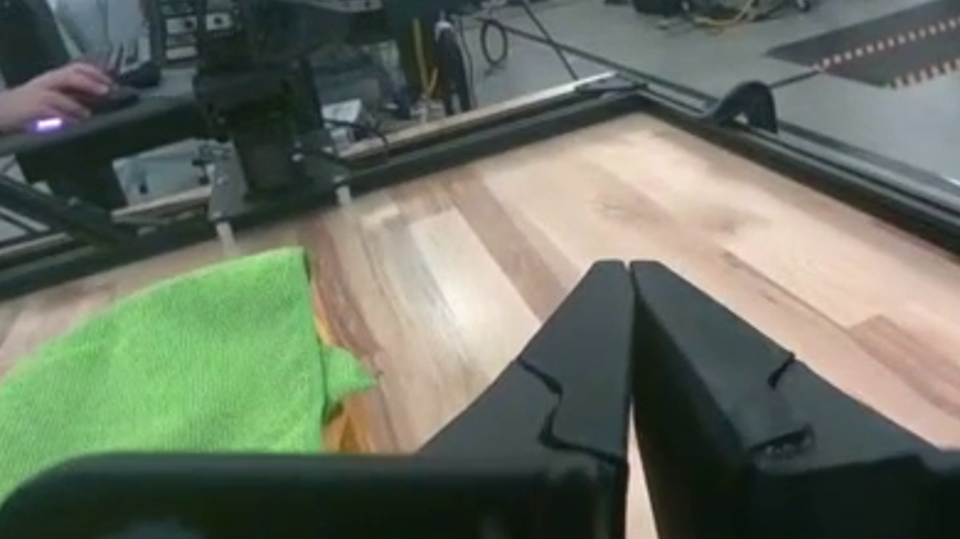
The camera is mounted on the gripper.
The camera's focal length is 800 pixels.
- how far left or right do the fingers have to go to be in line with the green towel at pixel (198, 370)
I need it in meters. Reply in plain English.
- The arm's lateral step to align the jaws with the green towel at pixel (198, 370) is 0.157 meters to the left.
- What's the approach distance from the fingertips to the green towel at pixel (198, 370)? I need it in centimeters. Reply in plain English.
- The forward distance from the fingertips along the tool axis to the green towel at pixel (198, 370) is 18.0 centimeters.
